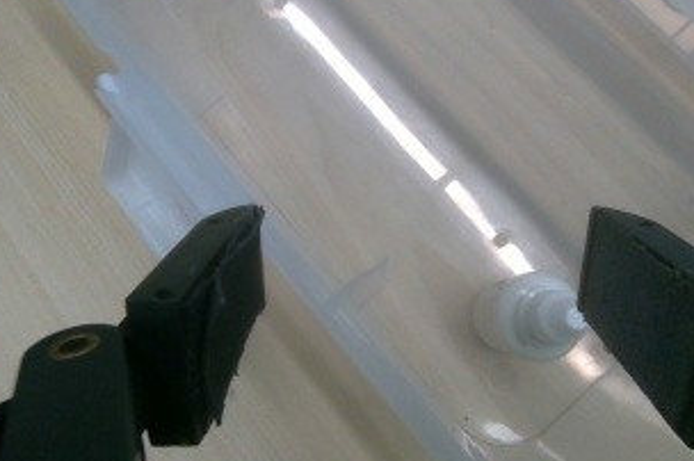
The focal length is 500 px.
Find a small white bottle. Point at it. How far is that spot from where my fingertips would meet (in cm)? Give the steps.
Where the fingertips would meet: pixel (415, 231), depth ~ 11.2 cm
Small white bottle: pixel (526, 316), depth ~ 21.0 cm
Forward = object depth - fingertip depth = 21.0 - 11.2 = 9.8 cm
Right of the fingertips ~ 5.5 cm
Down from the fingertips ~ 4.2 cm
Straight-line distance = sqrt(forward**2 + right**2 + down**2) = sqrt(9.8**2 + 5.5**2 + 4.2**2) = 12.0 cm
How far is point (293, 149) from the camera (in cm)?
23.9
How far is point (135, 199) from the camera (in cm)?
18.0
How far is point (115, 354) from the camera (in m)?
0.063
